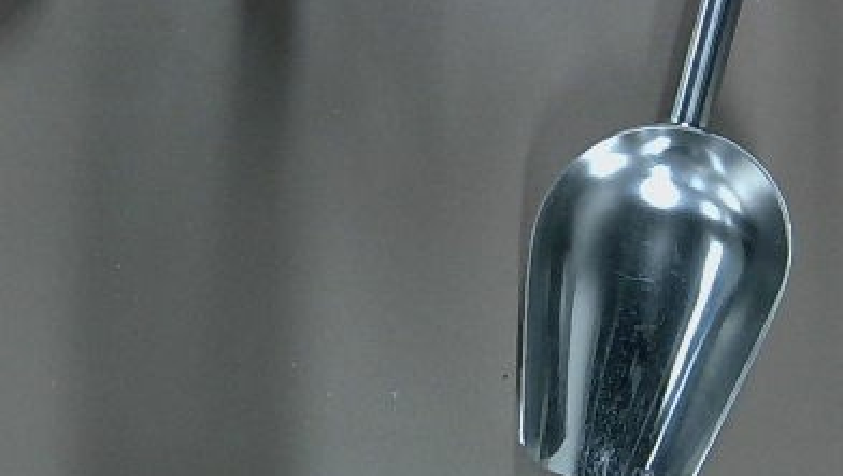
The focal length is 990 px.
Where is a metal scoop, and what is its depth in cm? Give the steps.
Pixel: (659, 257)
Edge pixels: (589, 148), (789, 234)
Size in pixels = √((789 − 589)² + (234 − 148)²) = 218 px
True size ≈ 8.2 cm
Depth = focal length × true size ÷ size in pixels = 990 × 8.2 ÷ 218 = 37.2 cm
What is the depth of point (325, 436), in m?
0.408
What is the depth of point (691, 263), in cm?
38.0
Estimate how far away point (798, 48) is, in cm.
42.0
